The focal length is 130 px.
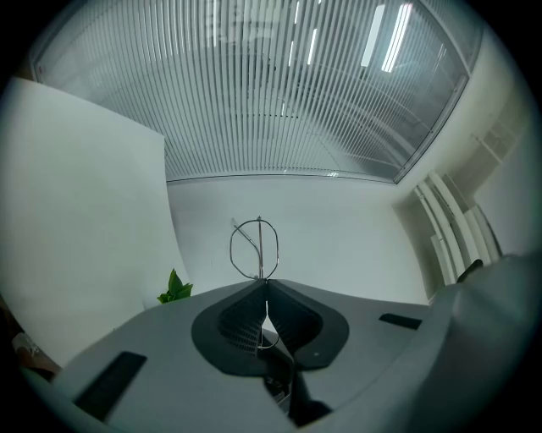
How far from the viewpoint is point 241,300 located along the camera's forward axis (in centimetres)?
7.3

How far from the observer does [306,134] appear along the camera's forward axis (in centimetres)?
48.4

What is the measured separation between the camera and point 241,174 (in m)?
0.648

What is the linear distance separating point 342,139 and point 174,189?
89.3 centimetres

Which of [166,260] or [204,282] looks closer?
[166,260]

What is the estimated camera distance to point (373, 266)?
715mm

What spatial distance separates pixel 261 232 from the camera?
2.119 ft

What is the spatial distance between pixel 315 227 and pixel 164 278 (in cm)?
75.5

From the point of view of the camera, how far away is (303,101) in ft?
1.187

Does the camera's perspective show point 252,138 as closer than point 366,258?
Yes

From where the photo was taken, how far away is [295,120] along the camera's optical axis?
0.429 metres

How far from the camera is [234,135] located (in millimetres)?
466

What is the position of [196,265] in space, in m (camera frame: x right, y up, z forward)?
(-0.398, -0.259, 0.590)

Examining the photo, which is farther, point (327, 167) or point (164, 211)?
point (327, 167)

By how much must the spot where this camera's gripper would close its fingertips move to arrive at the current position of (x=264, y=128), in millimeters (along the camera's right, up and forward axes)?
(-37, 405, 346)

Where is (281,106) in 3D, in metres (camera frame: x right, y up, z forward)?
(0.035, 0.398, 0.377)

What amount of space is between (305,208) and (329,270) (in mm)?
390

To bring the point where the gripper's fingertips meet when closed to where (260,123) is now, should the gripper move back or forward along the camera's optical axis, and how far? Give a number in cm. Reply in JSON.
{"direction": "forward", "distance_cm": 32.1}

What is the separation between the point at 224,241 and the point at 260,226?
197 millimetres

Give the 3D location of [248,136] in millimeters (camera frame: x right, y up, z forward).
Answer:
(-98, 334, 481)

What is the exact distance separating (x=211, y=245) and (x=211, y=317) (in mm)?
628

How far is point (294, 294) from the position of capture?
0.076 m

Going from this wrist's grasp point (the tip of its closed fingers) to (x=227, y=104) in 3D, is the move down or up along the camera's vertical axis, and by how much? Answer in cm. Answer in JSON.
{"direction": "up", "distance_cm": 44.8}

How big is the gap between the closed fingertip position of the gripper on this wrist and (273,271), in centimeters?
56.6

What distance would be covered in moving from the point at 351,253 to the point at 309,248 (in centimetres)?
30.1
